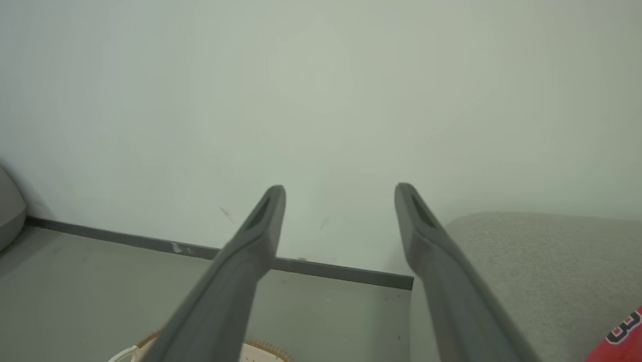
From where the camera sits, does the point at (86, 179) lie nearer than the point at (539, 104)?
No.
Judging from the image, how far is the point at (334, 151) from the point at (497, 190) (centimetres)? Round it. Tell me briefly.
About 30 centimeters.
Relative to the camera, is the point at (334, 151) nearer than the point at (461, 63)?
No.
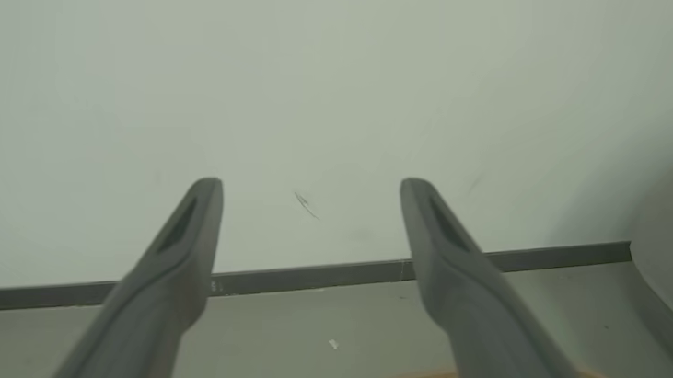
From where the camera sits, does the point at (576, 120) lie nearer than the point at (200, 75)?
No.
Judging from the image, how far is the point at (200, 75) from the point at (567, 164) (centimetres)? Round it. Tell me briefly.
About 53 centimeters.
